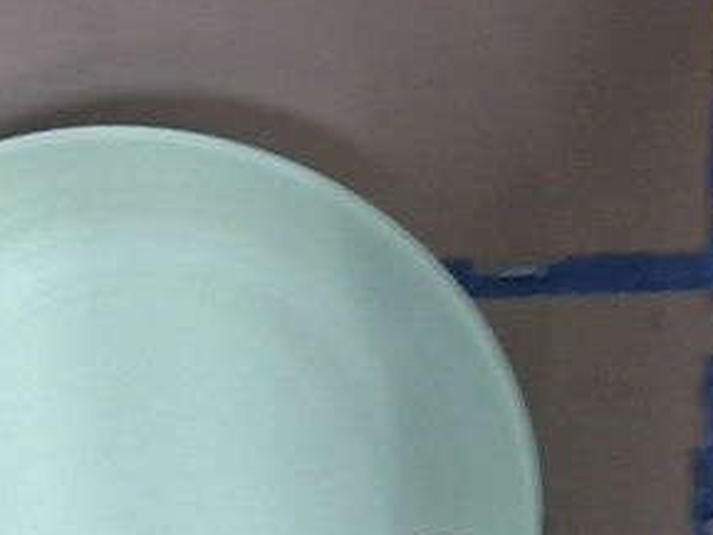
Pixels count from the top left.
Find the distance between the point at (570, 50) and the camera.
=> 276 mm
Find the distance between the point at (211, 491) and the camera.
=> 293 mm
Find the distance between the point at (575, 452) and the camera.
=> 297 mm
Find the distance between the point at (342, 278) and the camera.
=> 275 mm
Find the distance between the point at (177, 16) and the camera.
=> 274 mm
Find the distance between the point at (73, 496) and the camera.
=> 293 mm
